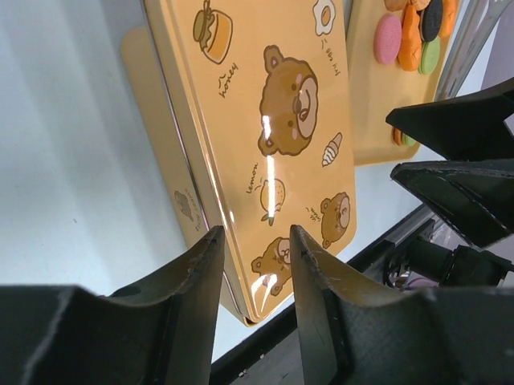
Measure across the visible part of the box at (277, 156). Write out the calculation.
True size: about 12.5 cm
Opposite edges: (159, 165), (351, 152)
Apparent size = sqrt((351 - 159)^2 + (165 - 152)^2) = 192 px
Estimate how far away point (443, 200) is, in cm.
21.6
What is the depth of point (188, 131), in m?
0.139
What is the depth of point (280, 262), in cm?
19.4
